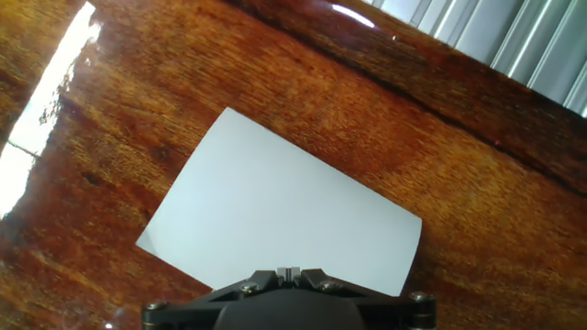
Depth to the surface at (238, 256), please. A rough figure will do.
roughly 342 mm

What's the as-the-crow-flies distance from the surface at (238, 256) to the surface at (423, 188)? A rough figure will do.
roughly 181 mm

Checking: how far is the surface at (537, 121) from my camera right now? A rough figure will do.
roughly 387 mm

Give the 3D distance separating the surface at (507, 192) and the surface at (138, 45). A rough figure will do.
roughly 371 mm

